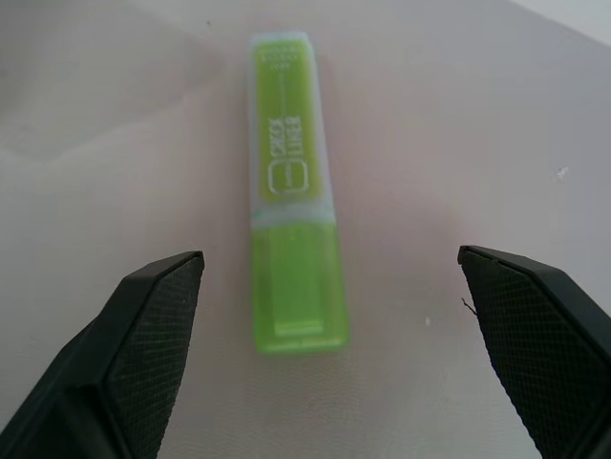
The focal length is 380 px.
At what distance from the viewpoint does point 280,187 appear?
0.383ft

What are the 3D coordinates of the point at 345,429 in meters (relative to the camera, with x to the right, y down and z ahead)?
(0.012, 0.052, 0.097)

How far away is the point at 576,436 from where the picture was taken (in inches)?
2.36

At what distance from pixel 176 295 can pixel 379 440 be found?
6.3 centimetres

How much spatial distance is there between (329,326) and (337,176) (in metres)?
0.05

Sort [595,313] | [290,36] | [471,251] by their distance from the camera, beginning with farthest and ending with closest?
[290,36]
[471,251]
[595,313]

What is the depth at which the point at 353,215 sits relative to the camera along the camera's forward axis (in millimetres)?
123

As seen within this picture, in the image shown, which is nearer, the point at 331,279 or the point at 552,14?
the point at 331,279

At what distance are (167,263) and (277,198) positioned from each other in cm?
4.2

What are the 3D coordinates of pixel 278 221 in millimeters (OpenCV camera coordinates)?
(-7, -2, 113)

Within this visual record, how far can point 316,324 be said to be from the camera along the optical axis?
99mm

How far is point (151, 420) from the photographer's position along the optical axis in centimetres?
6.7

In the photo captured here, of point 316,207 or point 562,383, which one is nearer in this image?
point 562,383

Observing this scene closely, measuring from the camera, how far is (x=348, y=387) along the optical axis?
102 millimetres

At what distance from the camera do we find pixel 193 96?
0.468 ft

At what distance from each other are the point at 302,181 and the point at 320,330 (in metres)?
0.04

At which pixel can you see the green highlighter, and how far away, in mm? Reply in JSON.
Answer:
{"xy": [291, 196], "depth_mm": 115}

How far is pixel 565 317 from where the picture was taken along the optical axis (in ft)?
0.21
